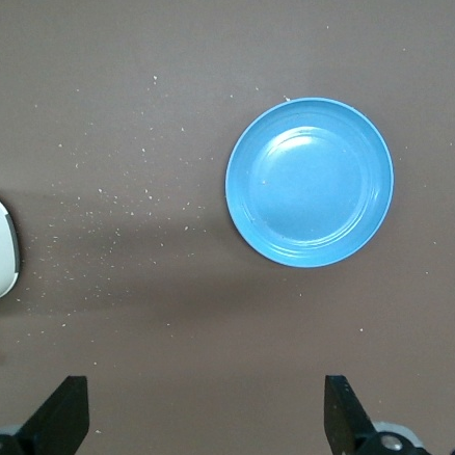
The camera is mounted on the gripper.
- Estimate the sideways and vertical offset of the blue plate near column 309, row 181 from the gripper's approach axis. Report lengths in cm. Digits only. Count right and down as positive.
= [10.1, -9.6]
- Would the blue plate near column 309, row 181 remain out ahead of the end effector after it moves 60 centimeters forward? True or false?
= False
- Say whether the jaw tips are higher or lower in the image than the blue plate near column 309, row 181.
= Lower
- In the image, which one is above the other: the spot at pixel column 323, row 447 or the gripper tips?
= The gripper tips
